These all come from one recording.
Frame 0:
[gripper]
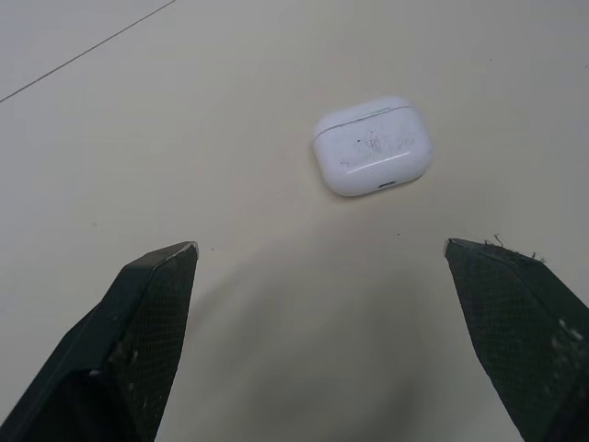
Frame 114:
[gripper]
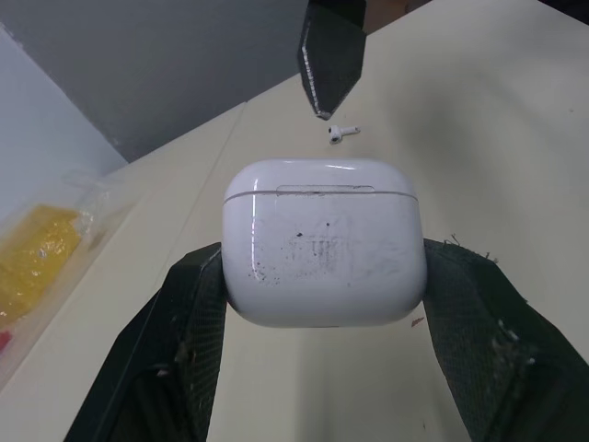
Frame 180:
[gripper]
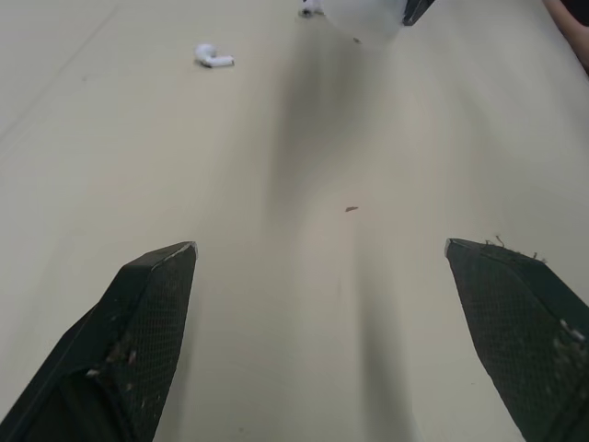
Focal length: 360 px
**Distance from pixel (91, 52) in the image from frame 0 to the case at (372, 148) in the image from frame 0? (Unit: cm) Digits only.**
20.0

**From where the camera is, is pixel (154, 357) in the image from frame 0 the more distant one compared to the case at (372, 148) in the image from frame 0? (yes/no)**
No

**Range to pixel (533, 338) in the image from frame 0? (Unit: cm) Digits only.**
6.5

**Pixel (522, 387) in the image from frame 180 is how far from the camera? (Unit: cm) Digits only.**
6.9

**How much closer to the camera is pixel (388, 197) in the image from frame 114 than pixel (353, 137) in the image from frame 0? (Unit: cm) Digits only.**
6.2

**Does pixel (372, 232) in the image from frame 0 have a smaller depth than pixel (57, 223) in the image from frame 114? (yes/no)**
Yes

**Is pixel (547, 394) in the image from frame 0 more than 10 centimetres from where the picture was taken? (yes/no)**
No

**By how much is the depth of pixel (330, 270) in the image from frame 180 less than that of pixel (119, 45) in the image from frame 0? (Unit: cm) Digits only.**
5.6

